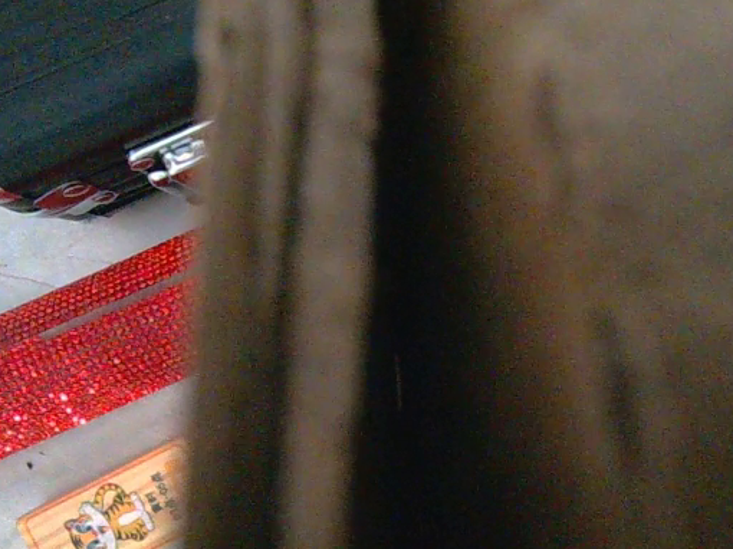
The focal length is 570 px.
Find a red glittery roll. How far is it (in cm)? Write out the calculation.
Location: (94, 345)
Opposite edges: (46, 296), (99, 415)
Span in the image = sqrt((99 - 46)^2 + (415 - 296)^2) = 130 px
Real span ≈ 3.6 cm
Depth = focal length * real span / span in the image = 570 * 3.6 / 130 = 15.8 cm
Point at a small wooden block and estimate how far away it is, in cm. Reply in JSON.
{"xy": [111, 523], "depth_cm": 17.3}
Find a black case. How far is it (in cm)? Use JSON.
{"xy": [75, 63], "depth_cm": 11.7}
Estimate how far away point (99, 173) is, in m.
0.14
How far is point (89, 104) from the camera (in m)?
0.12
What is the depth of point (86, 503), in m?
0.17
